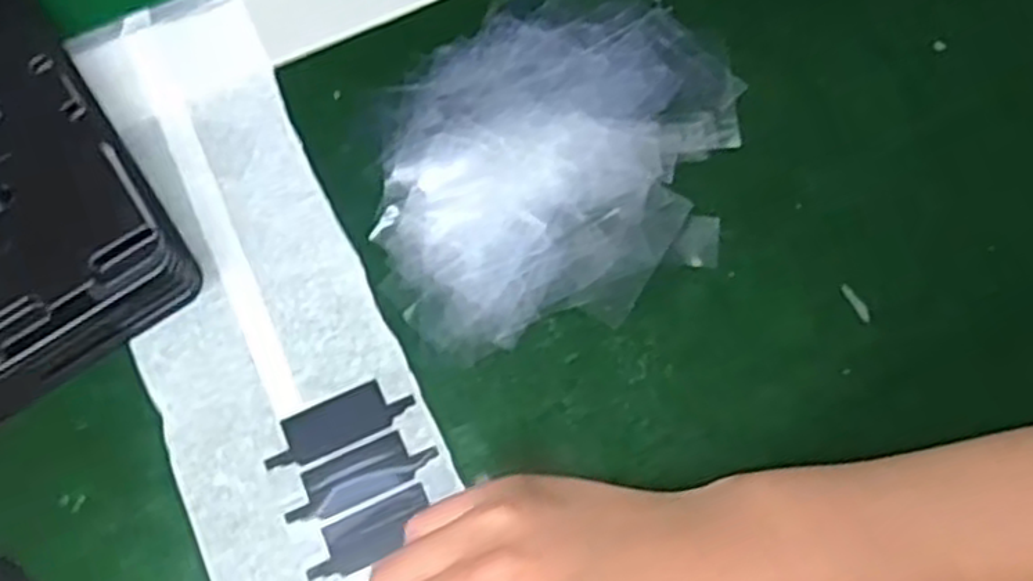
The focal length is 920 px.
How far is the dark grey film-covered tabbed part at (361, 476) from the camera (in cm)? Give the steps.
Edge pixels: (285, 516), (434, 448)
Actual size ≈ 5.9 cm
Size in the image = √((434 − 285)² + (516 − 448)²) = 164 px
Distance = focal length × actual size ÷ size in the image = 920 × 5.9 ÷ 164 = 33.1 cm
